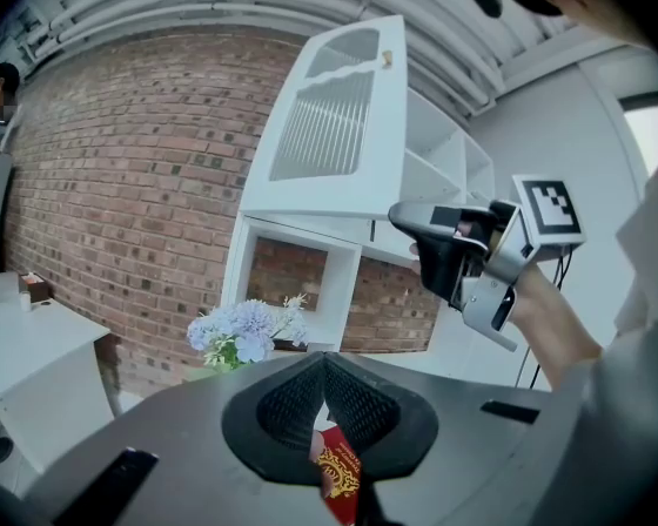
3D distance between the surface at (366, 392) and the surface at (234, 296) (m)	0.350
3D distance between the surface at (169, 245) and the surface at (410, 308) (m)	1.136
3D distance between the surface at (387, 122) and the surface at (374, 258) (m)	0.624
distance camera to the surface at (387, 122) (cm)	20.8
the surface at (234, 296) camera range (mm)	343
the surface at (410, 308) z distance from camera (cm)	88.7
